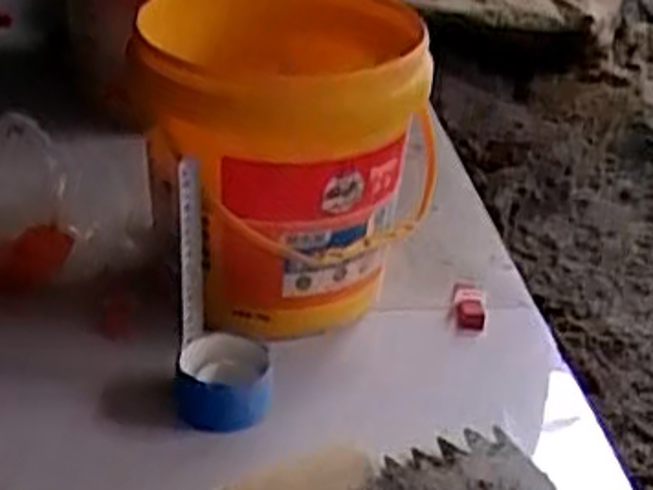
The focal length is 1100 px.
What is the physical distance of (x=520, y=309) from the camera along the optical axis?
1019 mm

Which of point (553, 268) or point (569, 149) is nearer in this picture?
point (553, 268)

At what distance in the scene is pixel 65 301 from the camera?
3.077 ft

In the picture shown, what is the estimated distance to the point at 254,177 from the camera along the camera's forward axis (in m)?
0.88

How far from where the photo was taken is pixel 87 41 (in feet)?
4.14

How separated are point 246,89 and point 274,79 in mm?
28

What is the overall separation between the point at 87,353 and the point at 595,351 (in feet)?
1.45

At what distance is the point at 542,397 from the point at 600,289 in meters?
0.33

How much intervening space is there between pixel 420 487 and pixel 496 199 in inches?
21.76

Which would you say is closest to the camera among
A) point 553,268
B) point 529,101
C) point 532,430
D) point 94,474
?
point 94,474

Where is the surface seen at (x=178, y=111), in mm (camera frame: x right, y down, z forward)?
(-114, -103, 856)

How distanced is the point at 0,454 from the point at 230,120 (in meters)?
0.30

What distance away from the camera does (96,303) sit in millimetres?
927

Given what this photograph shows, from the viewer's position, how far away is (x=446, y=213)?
1.17 m

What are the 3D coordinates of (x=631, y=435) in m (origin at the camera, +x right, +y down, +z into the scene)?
(0.242, 0.151, 0.877)

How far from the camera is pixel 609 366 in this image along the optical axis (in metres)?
0.95

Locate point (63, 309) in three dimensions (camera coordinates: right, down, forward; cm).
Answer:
(-22.5, 5.5, 93.5)

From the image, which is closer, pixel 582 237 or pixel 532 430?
pixel 532 430

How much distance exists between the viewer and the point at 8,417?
0.84 meters

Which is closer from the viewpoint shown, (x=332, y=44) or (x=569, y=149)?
(x=332, y=44)

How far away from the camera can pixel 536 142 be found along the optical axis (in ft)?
4.64

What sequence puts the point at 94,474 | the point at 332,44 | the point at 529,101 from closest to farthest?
the point at 94,474
the point at 332,44
the point at 529,101

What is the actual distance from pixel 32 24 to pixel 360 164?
0.73 meters
